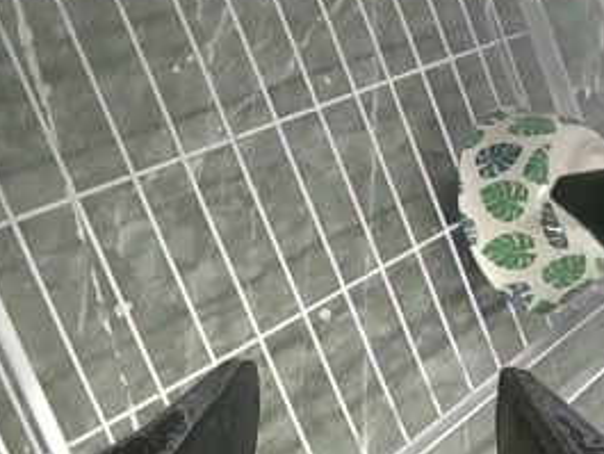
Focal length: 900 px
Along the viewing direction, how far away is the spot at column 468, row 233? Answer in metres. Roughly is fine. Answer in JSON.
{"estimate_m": 0.48}
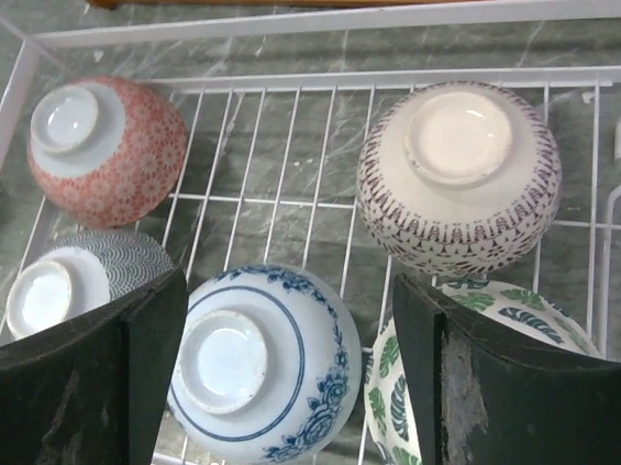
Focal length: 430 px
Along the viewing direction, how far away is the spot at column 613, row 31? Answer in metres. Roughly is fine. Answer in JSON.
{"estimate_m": 0.30}
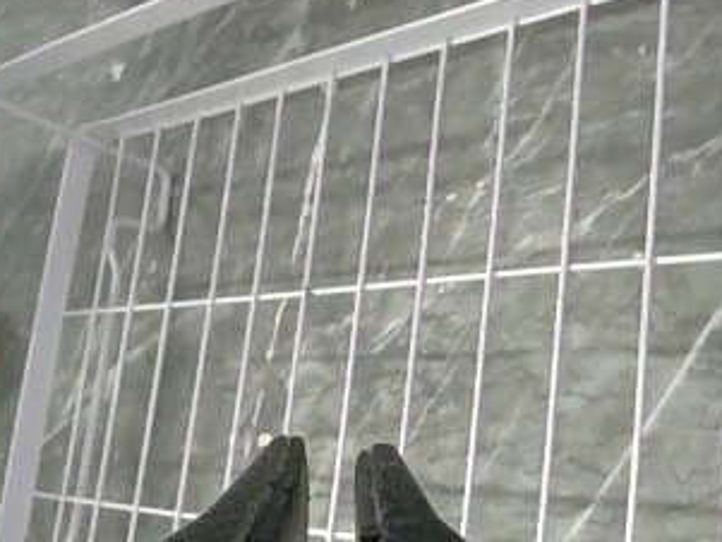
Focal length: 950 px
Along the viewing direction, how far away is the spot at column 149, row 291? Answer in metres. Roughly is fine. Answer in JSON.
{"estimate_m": 0.48}
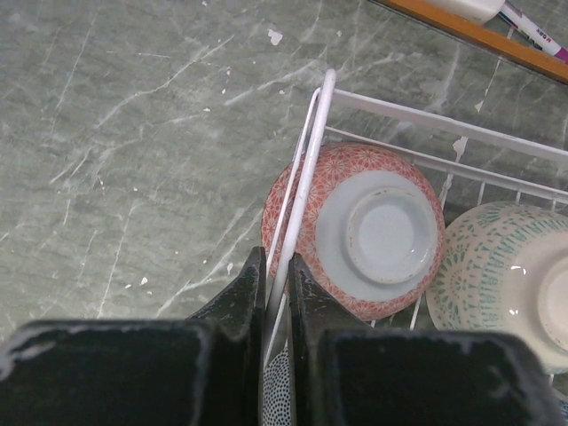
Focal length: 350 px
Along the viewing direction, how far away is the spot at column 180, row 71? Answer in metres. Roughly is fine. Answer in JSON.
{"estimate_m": 0.28}
